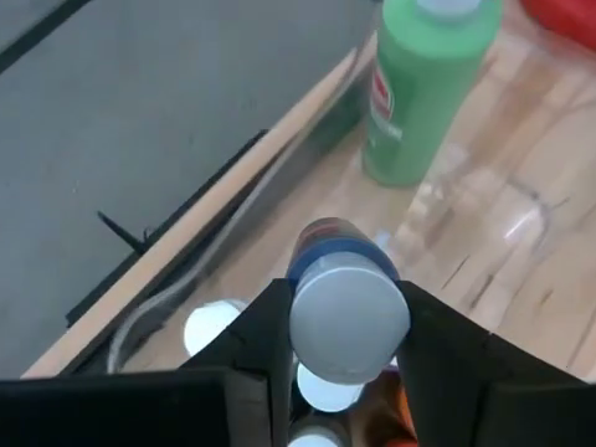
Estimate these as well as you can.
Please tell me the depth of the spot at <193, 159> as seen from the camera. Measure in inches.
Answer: 48.8 in
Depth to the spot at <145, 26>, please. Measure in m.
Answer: 1.414 m
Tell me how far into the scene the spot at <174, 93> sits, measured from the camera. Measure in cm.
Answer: 131.9 cm
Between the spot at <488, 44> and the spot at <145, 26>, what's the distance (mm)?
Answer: 1510 mm
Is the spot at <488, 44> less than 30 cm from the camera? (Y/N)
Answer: Y
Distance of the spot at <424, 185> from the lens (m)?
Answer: 0.289 m
